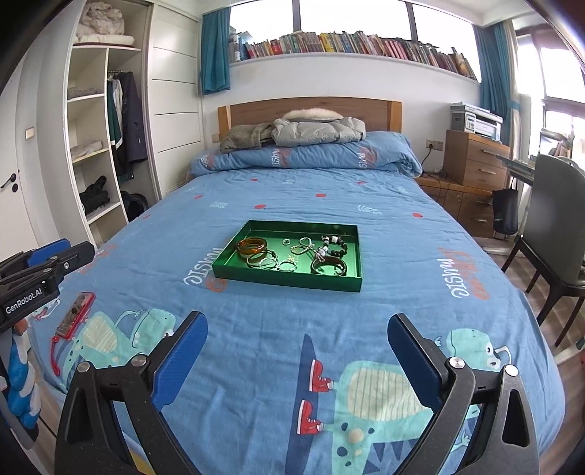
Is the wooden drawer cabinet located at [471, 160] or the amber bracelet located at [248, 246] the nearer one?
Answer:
the amber bracelet
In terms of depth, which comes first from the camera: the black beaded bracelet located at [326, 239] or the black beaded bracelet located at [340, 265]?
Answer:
the black beaded bracelet located at [340, 265]
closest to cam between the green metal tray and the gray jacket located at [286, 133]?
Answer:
the green metal tray
